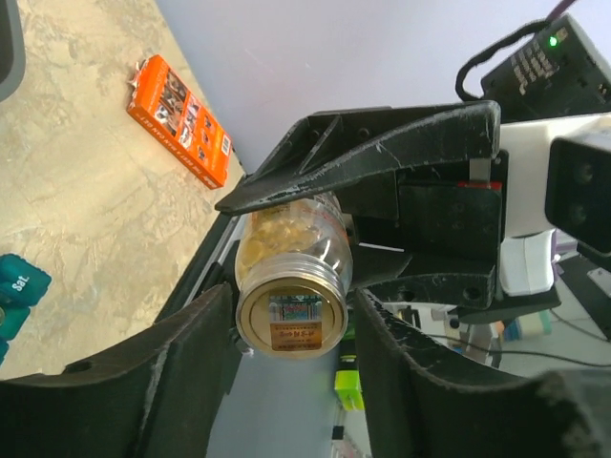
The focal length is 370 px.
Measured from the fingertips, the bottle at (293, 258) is 2.2 cm away.
